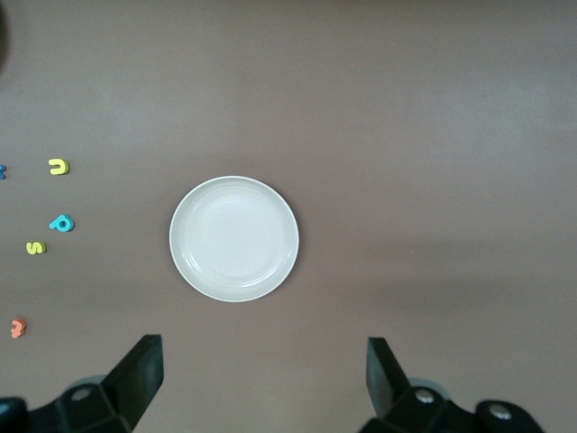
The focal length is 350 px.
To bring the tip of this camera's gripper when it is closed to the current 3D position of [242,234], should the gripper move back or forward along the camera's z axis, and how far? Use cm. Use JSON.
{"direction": "forward", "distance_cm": 39.2}

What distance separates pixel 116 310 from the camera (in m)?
0.580

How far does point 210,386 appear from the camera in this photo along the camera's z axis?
0.598 metres

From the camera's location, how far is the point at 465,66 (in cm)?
51.8

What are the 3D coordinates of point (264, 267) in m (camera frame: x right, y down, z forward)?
(-0.042, 0.080, 0.562)

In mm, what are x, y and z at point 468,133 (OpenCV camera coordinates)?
(273, -130, 532)

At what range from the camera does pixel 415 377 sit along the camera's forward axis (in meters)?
0.589

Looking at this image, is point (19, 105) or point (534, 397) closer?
point (19, 105)

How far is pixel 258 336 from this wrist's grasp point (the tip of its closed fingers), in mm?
444

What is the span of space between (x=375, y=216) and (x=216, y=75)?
1.066 feet

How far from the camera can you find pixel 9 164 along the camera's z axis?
0.543 metres

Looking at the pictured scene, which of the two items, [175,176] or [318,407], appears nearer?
[175,176]

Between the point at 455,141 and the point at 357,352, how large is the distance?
37.6 cm

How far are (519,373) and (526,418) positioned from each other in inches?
24.64

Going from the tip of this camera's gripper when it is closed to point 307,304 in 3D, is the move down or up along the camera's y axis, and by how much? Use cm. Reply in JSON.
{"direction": "down", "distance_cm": 8.3}

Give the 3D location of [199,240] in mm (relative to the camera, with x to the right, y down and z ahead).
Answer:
(-145, 36, 556)

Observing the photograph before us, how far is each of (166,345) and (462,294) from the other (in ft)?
1.647

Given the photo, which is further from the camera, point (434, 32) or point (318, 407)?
point (318, 407)

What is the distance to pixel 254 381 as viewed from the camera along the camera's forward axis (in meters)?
0.595

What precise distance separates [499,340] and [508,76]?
424 millimetres

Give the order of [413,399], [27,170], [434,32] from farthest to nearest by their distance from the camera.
[27,170] → [434,32] → [413,399]

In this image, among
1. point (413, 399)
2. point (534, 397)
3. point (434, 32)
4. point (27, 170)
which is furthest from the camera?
point (534, 397)

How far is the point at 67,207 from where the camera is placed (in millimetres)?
554

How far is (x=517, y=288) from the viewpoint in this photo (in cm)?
56.7

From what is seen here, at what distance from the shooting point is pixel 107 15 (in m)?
0.511

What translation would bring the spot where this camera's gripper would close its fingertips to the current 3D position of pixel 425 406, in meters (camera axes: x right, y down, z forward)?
(0.050, -0.006, -0.064)

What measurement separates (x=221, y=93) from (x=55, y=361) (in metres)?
0.532
